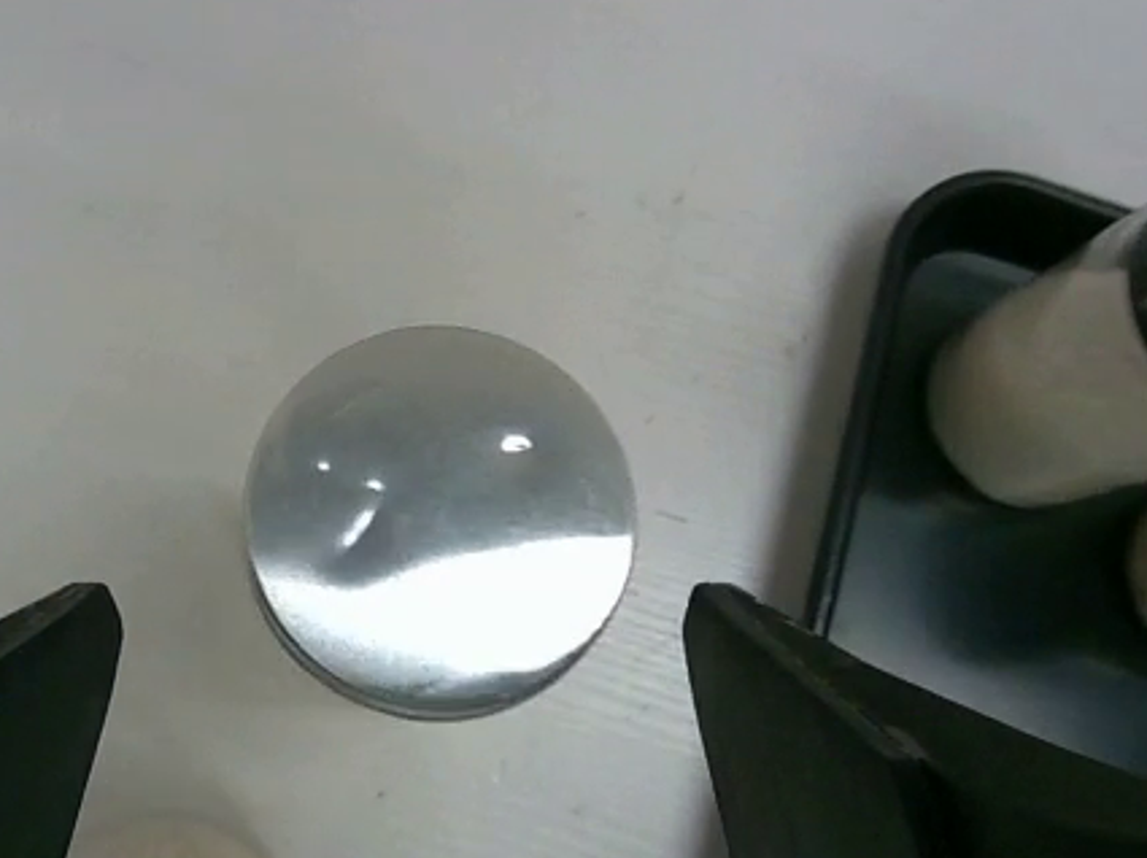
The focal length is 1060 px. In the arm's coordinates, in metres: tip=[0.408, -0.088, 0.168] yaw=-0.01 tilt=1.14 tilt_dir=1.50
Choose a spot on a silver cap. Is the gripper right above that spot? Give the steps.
Silver cap: pixel (441, 503)
Spot straight below the gripper: (396, 610)
Error right in the image: about 0.006 m
Error up in the image: about 0.015 m
Image right, in the arm's axes = (cos(yaw), sin(yaw)) = (cos(-0.01), sin(-0.01)) = (1.000, -0.010)
Image up, in the arm's axes = (-sin(yaw), cos(yaw)) = (0.010, 1.000)
Move = error right * image right + error up * image up = 0.006 * (1.000, -0.010) + 0.015 * (0.010, 1.000) = (0.006, 0.015) m
Target = tip + move = (0.408, -0.088) + (0.006, 0.015) = (0.414, -0.073) m
Distance to move = sqrt(0.006^2 + 0.015^2) = 0.016 m
Lined up (within 0.02 m)? 0.016 < 0.02, so yes
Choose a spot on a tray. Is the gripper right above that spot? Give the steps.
Tray: pixel (921, 559)
Spot straight below the gripper: (396, 610)
Error right in the image: about 0.169 m
Error up in the image: about 0.037 m
Image right, in the arm's axes = (cos(yaw), sin(yaw)) = (cos(-0.01), sin(-0.01)) = (1.000, -0.010)
Image up, in the arm's axes = (-sin(yaw), cos(yaw)) = (0.010, 1.000)
Move = error right * image right + error up * image up = 0.169 * (1.000, -0.010) + 0.037 * (0.010, 1.000) = (0.169, 0.035) m
Target = tip + move = (0.408, -0.088) + (0.169, 0.035) = (0.577, -0.053) m
Distance to move = sqrt(0.169^2 + 0.035^2) = 0.173 m
Lined up (within 0.02 m)? 0.173 >= 0.02, so no
